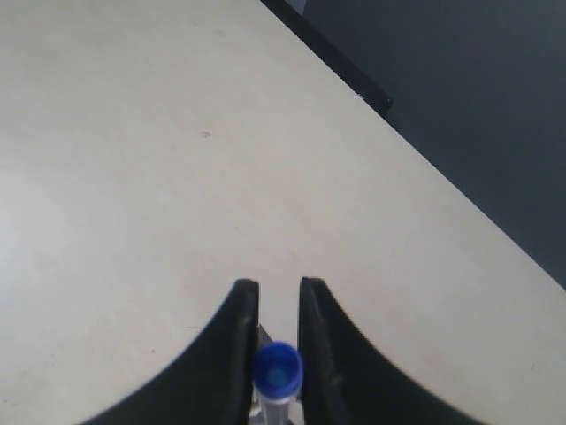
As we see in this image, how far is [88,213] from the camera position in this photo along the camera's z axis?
0.31m

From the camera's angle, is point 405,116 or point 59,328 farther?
point 405,116

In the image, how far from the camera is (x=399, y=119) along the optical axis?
814 millimetres

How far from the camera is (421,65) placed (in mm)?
729

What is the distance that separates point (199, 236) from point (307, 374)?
0.774 ft

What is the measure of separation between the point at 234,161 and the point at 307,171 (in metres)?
0.07

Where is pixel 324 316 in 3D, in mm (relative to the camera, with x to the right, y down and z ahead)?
(9, 26, 94)

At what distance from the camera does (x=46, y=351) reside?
254mm

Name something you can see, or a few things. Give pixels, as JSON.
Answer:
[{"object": "blue-capped tube", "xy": [279, 373]}]

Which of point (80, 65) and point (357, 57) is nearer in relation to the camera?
point (80, 65)

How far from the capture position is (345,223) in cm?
37.2

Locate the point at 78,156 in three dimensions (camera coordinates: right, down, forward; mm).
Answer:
(-156, -29, 337)

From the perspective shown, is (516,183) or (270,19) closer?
(270,19)

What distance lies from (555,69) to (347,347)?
621 millimetres

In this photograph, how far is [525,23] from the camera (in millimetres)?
577

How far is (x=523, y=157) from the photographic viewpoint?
0.64 m

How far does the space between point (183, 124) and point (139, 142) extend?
0.04 meters

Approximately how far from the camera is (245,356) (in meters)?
0.08
